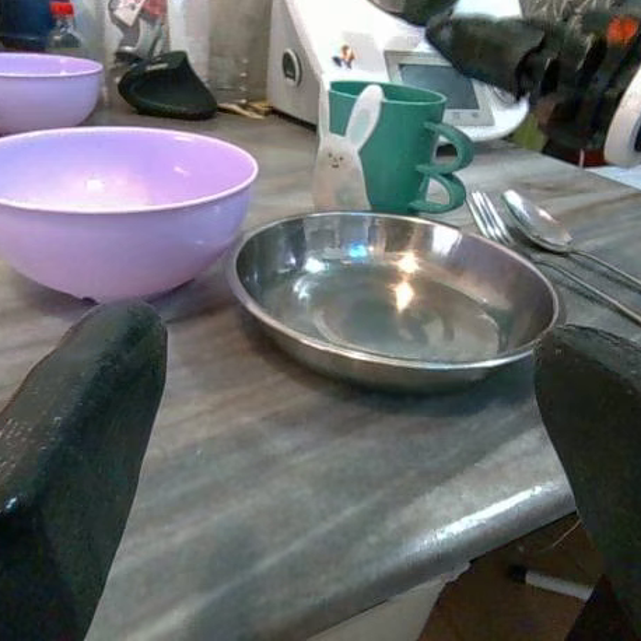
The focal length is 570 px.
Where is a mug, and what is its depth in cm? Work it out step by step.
Position in the image: (379, 129)
Opposite edges: (320, 143), (472, 153)
Span in pixels = sqrt((472 - 320)^2 + (153 - 143)^2) = 152 px
Physical span: about 9.4 cm
Depth = focal length * physical span / span in pixels = 570 * 9.4 / 152 = 35.2 cm
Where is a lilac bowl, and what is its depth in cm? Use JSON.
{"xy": [115, 238], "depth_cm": 22.9}
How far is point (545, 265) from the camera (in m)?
0.36
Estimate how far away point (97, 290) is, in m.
0.25
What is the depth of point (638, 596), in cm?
7.3
